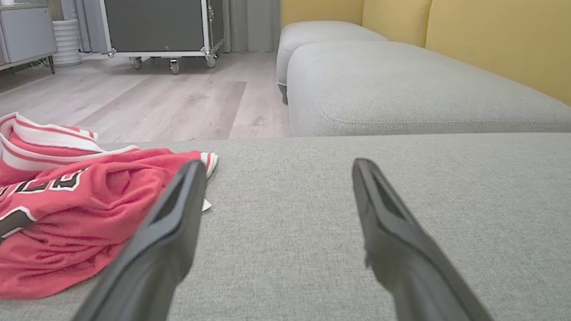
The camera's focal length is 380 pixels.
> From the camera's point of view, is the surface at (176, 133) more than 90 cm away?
yes
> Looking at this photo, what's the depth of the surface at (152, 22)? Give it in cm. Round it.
257 cm
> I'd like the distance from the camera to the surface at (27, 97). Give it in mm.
2143 mm
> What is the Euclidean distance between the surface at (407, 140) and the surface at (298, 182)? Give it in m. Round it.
0.19 m
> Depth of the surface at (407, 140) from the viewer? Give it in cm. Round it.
49 cm
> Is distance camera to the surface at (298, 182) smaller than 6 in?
no
